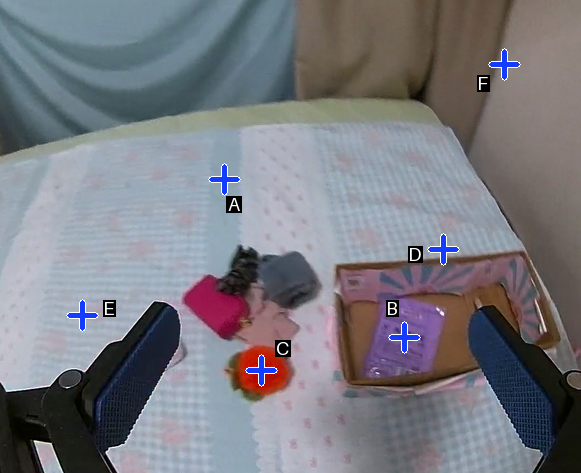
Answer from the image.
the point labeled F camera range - 27.5 inches.
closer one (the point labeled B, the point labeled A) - The point labeled B.
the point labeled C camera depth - 18.4 inches.
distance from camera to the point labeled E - 21.7 inches.
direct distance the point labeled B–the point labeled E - 22.2 inches.
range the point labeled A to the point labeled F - 30.4 inches.
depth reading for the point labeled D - 23.5 inches.
